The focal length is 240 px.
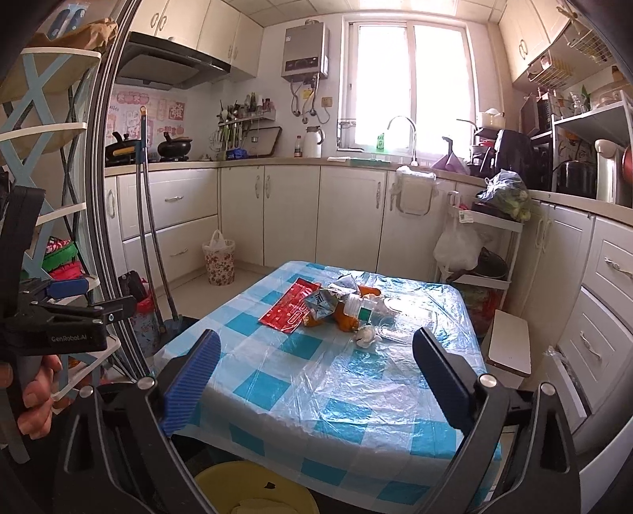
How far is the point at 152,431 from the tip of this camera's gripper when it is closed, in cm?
9.8

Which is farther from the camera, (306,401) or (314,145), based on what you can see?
(314,145)

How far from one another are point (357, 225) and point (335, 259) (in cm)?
24.0

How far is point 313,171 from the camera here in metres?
1.31

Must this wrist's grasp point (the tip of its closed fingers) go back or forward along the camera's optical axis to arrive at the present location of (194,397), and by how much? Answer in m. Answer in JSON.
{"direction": "back", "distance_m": 0.051}

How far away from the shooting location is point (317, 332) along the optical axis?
16.26 inches

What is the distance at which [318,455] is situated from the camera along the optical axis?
216 millimetres

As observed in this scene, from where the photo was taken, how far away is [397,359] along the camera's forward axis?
13.60 inches

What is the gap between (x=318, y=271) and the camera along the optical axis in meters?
0.67

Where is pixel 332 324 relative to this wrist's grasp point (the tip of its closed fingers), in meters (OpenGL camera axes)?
(0.028, -0.073, -0.311)

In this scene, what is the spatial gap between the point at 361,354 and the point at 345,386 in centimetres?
7.7

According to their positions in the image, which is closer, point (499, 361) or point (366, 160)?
point (499, 361)

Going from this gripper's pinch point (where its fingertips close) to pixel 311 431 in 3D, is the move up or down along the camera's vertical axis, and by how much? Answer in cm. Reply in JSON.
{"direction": "down", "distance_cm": 14.8}

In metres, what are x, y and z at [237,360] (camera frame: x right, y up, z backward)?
(-0.116, -0.141, -0.325)

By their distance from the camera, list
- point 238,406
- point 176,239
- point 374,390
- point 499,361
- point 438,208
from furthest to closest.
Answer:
1. point 176,239
2. point 438,208
3. point 499,361
4. point 374,390
5. point 238,406

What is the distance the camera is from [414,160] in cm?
143.4

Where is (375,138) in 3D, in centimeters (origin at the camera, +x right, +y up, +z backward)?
(45.5, 97.5, -165.8)

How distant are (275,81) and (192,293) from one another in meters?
1.85

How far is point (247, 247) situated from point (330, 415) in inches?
59.22

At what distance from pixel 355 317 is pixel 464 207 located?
0.77 m

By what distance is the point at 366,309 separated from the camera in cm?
39.8

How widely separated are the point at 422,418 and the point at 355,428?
0.09m

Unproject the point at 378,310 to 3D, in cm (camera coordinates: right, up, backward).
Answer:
(10.6, -7.7, -39.7)

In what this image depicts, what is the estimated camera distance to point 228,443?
0.28 m

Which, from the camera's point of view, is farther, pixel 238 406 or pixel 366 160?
pixel 366 160

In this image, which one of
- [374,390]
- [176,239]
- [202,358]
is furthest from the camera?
[176,239]

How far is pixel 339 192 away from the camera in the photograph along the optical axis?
129.9 cm
